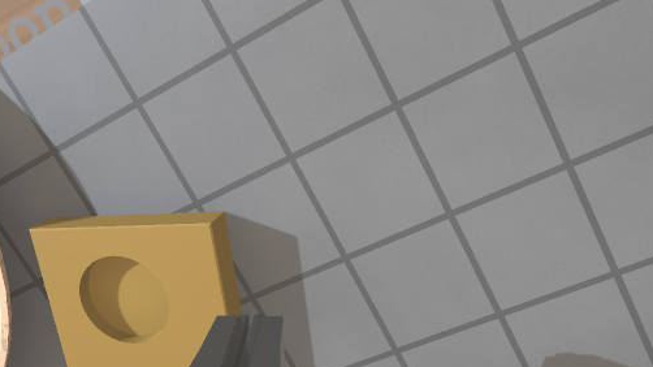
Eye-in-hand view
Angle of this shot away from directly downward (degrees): 21
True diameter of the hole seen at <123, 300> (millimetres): 29
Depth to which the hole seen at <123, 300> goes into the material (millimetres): 5
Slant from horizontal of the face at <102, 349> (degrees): 0
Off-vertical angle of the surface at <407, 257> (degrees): 90
